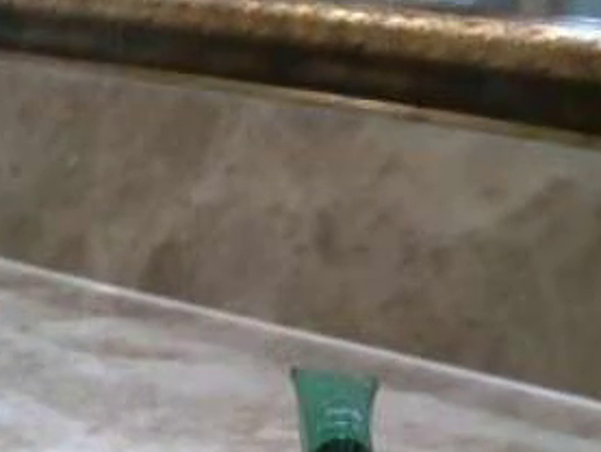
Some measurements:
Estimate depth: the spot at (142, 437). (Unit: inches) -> Around 14.5 in.
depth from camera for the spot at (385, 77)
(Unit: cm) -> It's 46.8 cm away.
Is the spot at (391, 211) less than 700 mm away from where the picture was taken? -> Yep.
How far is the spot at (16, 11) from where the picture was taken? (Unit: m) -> Somewhere near 0.533 m.
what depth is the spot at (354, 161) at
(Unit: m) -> Close to 0.486 m.
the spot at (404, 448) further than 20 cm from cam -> Yep.
